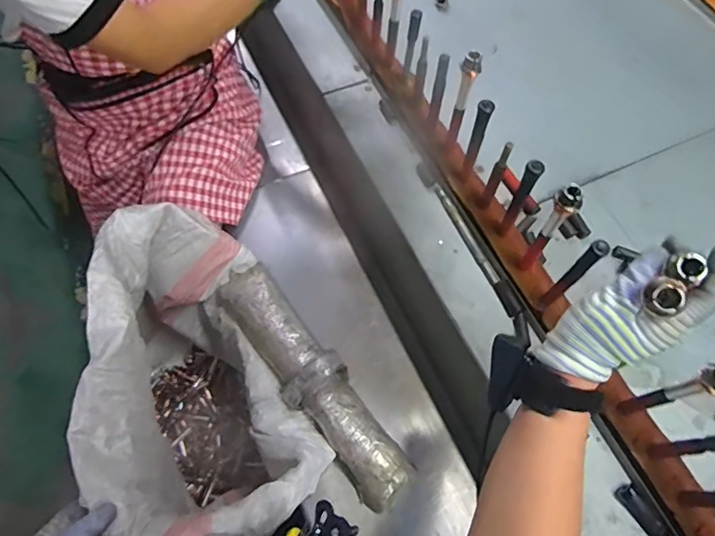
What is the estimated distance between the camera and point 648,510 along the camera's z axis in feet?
1.762

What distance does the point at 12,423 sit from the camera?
1.579 metres

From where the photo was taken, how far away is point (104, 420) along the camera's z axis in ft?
1.813

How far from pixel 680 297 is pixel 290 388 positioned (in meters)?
0.527

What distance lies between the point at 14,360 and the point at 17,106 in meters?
0.920

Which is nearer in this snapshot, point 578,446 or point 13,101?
point 578,446

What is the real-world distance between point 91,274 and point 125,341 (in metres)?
0.093

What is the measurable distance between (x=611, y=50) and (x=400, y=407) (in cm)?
89.7

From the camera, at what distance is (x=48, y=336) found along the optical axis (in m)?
1.649

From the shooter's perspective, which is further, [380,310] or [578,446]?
[380,310]

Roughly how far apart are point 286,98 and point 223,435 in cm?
79.6

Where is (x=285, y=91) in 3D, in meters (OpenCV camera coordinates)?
(-0.157, -0.386, 1.049)

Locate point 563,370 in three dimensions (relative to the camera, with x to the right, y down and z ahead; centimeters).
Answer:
(17.1, 8.5, 39.8)

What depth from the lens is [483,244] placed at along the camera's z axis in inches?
26.92

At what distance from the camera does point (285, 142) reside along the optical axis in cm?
102.8

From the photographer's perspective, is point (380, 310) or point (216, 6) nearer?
point (216, 6)

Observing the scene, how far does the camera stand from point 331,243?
911mm

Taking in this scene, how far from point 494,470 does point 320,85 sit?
0.672 metres

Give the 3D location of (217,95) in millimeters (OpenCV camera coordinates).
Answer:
(-244, -302, 839)

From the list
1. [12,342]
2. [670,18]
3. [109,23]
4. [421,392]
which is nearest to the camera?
[109,23]

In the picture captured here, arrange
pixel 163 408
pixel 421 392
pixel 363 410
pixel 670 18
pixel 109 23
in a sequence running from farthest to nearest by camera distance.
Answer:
pixel 163 408 > pixel 670 18 > pixel 421 392 > pixel 363 410 > pixel 109 23

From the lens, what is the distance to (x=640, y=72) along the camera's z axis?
1.015 meters

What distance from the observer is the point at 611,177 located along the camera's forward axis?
766 mm
